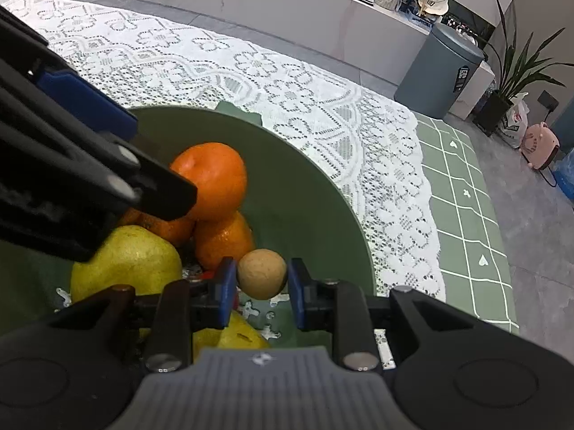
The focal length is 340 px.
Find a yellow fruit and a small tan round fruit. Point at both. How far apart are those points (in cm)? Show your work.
Yellow fruit: pixel (134, 257), depth ≈ 15.5 cm
Small tan round fruit: pixel (262, 269), depth ≈ 14.4 cm
Gap across the image ≈ 6.3 cm
Depth gap = 15.5 − 14.4 = 1.1 cm
Distance = √(gap across the image² + depth gap²) = √(6.3² + 1.1²) = 6.4 cm
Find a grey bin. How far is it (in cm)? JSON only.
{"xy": [448, 59], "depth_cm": 108.5}
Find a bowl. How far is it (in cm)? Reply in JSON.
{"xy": [294, 208], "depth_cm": 21.3}
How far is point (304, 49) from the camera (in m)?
1.438
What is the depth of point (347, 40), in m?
1.376
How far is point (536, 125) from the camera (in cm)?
142.0
